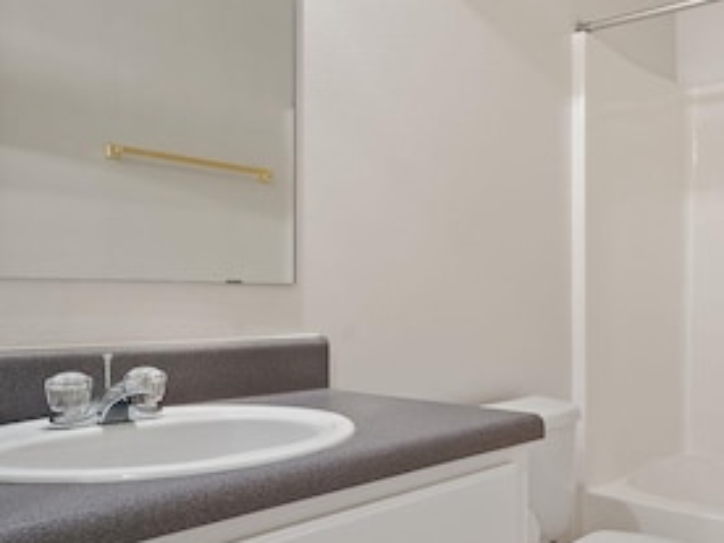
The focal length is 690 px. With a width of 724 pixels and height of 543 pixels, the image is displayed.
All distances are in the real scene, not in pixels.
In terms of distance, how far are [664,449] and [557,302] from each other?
31.1 inches

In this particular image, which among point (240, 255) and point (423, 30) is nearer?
point (240, 255)

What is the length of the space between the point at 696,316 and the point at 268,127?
1.78m

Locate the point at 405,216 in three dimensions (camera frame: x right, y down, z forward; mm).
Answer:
(113, -123, 1580)

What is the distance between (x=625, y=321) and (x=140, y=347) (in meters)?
1.54

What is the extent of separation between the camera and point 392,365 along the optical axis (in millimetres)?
1534

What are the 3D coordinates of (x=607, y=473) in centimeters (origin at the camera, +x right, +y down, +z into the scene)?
(77, 63, 201)

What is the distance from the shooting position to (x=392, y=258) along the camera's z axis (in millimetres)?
1549

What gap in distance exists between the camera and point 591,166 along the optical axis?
2.02 metres

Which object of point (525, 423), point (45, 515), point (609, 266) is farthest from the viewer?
point (609, 266)

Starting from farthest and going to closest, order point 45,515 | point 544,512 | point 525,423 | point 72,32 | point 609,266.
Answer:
point 609,266, point 544,512, point 72,32, point 525,423, point 45,515

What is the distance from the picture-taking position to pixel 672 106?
7.78 ft

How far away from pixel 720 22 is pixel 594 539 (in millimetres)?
1917

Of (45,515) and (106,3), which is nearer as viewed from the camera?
(45,515)

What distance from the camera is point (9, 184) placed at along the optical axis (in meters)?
1.12

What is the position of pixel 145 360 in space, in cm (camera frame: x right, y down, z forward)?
(-32, 14, 117)

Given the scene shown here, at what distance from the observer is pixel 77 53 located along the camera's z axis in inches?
47.1

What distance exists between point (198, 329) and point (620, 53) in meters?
1.67

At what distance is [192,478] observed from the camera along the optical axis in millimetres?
691

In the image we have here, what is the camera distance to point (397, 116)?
1.58m

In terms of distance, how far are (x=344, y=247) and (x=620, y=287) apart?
110 cm

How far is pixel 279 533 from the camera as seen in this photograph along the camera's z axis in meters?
0.72

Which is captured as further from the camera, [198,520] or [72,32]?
[72,32]
